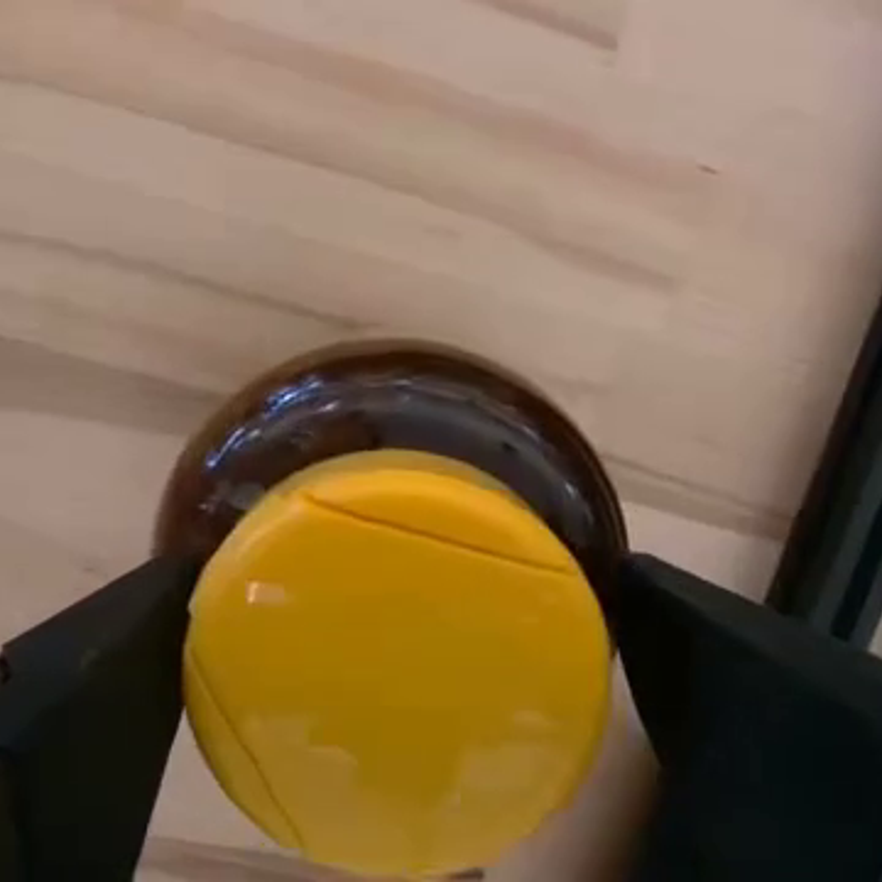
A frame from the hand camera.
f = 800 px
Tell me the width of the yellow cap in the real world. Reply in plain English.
0.050 meters
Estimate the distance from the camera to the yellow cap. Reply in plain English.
The depth is 0.089 meters.
